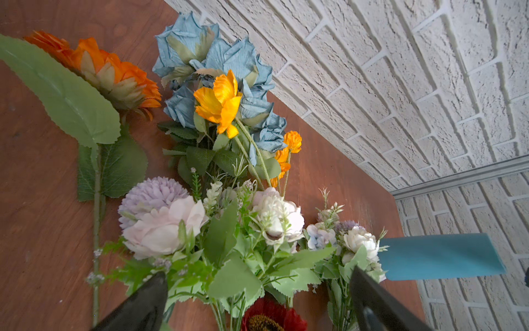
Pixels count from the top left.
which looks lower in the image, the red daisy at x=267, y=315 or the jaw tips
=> the red daisy at x=267, y=315
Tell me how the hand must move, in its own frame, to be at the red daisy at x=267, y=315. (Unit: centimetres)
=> right 1.2 centimetres, then down 17.3 centimetres, then forward 7.5 centimetres
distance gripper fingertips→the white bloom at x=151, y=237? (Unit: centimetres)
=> 8.2 centimetres
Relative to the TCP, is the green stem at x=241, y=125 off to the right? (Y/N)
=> N
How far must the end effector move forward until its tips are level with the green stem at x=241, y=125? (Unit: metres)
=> 0.157 metres
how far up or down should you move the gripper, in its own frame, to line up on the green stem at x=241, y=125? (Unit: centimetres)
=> up 3.5 centimetres
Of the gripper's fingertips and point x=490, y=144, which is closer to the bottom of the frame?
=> the gripper's fingertips
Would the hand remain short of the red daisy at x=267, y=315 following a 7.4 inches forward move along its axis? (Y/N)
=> N
